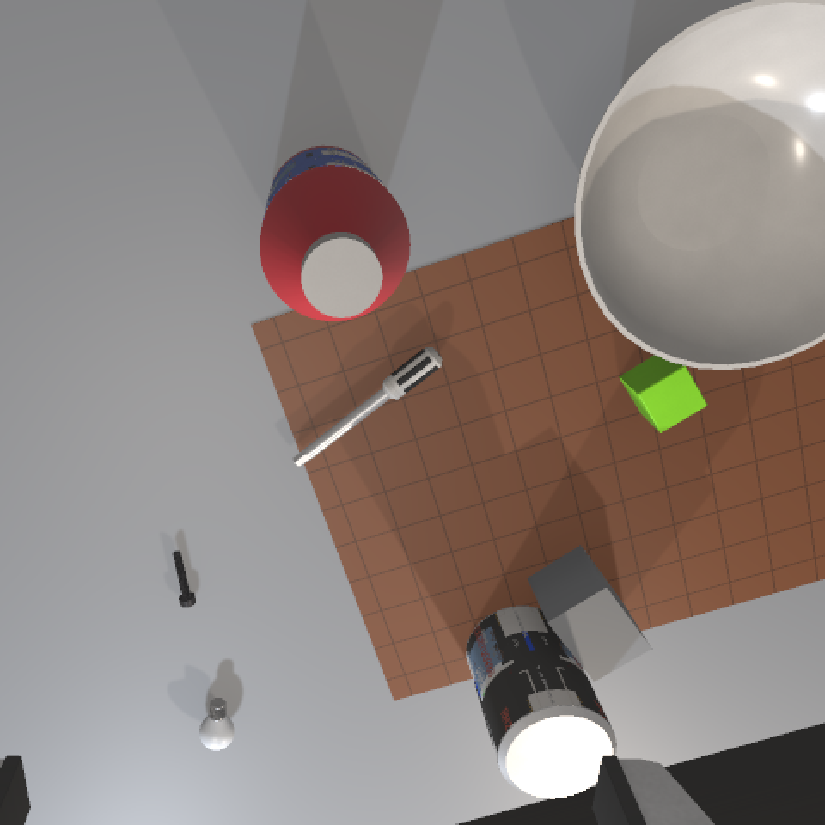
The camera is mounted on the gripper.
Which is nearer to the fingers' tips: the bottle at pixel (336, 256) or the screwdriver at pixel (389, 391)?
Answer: The bottle
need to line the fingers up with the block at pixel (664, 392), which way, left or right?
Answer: Right
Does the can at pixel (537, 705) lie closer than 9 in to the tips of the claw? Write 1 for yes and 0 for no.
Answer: 0
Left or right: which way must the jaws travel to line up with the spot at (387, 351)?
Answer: Right
